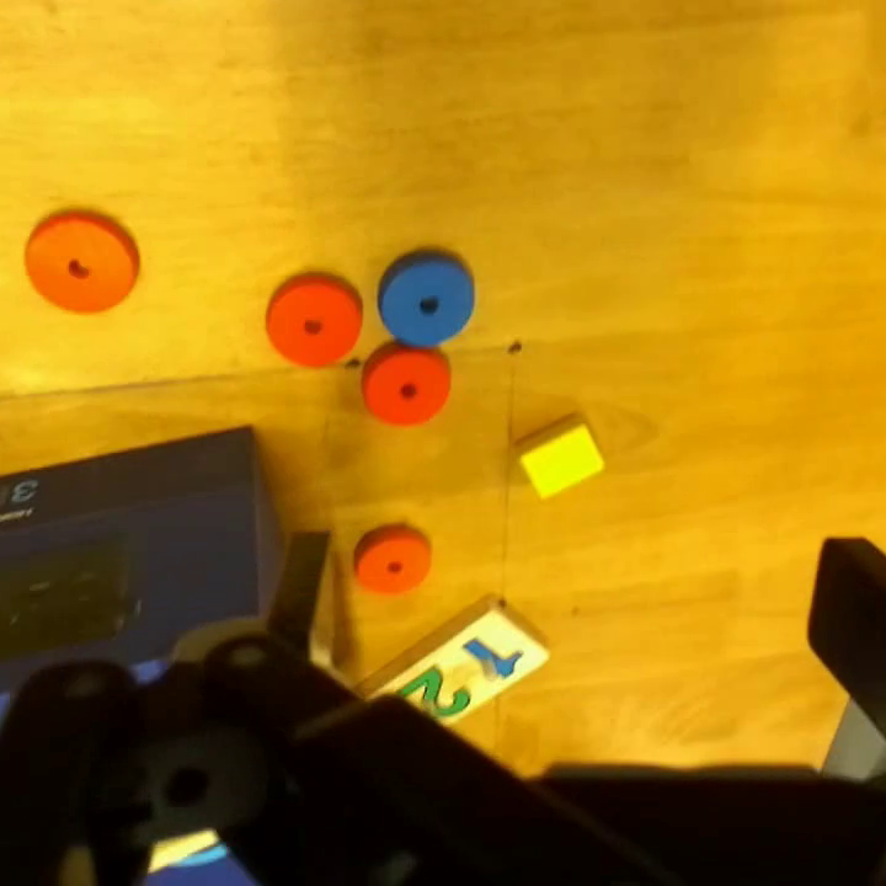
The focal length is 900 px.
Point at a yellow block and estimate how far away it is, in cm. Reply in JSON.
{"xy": [560, 457], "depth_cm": 40.3}
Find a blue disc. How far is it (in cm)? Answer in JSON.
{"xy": [427, 300], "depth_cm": 35.5}
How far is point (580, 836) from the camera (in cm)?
7.6
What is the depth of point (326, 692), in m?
0.10
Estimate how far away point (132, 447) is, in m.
0.38
